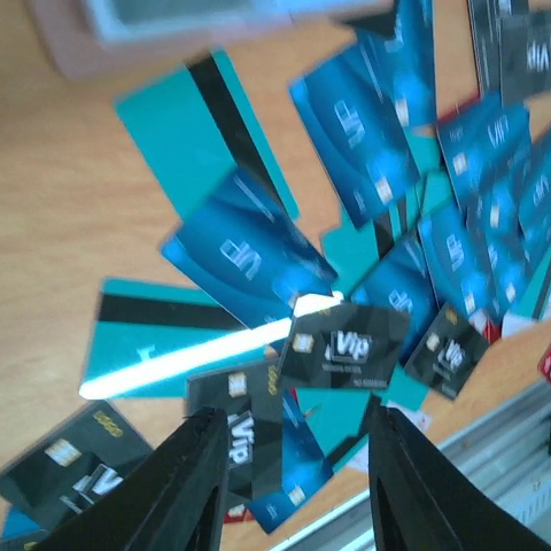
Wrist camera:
Cutting away the image from the top down, is the rectangular credit card at (86,456) gone before the blue card at (349,117)?
[1] no [2] yes

1

If a divider is placed between the blue card at (349,117) and the rectangular credit card at (86,456), on which side of it in the image does the blue card at (349,117) end up, right or left?
[1] right [2] left

1

With y measured downward from the top of the image, whose center has the lower y number, the rectangular credit card at (86,456) or the blue card at (349,117)?
[1] the rectangular credit card [2] the blue card

2

Which half of the photo should I crop off to keep the rectangular credit card at (86,456), left or right?
[1] left [2] right

2

